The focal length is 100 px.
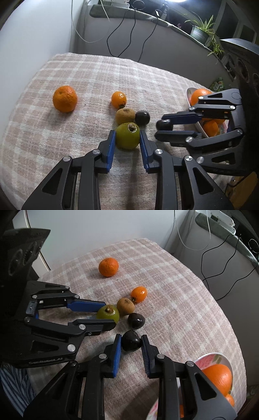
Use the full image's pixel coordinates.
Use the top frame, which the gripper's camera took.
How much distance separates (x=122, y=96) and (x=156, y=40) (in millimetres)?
496

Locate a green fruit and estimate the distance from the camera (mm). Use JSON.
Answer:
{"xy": [127, 136], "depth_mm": 108}

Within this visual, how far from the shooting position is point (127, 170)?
10.3 cm

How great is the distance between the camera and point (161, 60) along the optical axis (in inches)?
22.11

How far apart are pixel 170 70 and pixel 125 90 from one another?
0.57m

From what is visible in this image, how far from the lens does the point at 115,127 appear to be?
13.9cm

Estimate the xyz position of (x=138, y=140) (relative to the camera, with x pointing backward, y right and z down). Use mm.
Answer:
(-112, 13, 40)

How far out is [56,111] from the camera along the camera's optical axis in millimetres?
124

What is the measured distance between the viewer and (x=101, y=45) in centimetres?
45.0

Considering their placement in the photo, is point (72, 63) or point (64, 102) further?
point (72, 63)

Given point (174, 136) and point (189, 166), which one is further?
point (174, 136)

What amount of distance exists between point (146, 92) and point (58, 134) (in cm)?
18.1

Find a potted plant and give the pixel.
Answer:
(200, 31)

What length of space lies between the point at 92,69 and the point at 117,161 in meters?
0.20

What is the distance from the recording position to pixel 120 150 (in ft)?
0.39

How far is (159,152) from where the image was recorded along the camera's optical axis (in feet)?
0.26

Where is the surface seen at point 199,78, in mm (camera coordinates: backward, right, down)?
(-681, 632, -254)

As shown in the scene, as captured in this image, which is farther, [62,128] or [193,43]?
[193,43]

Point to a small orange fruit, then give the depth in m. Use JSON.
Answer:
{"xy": [118, 99], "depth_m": 0.151}

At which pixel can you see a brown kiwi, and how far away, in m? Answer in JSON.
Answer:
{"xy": [125, 116], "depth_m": 0.134}

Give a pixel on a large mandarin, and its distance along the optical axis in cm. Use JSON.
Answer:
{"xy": [65, 99], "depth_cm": 11.4}

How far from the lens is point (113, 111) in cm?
15.4
